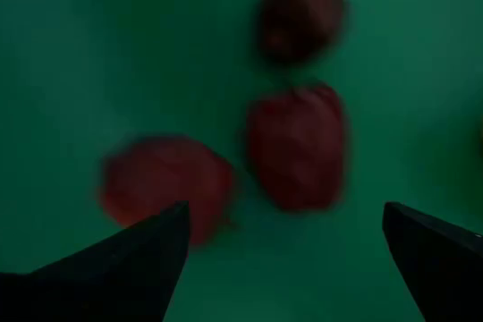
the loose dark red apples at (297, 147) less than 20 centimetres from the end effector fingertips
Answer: yes
